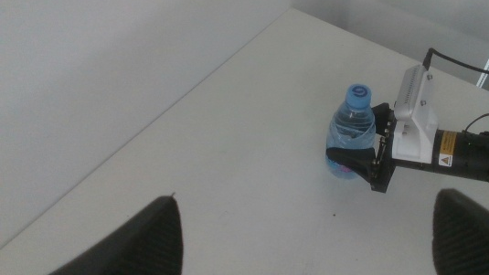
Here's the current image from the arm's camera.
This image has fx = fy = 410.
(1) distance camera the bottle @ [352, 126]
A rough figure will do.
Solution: 53 cm.
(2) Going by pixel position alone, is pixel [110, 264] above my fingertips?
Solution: No.
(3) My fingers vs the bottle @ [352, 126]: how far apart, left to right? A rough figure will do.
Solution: 7 cm right.
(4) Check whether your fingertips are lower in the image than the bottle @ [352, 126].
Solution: Yes.
